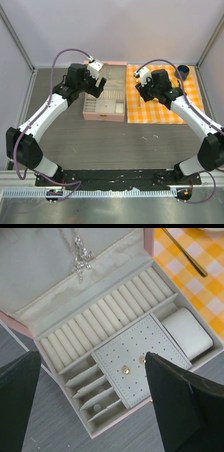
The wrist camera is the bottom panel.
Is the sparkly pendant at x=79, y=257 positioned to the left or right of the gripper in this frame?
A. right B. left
B
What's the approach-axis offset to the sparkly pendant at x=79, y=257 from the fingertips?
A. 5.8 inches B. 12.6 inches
A
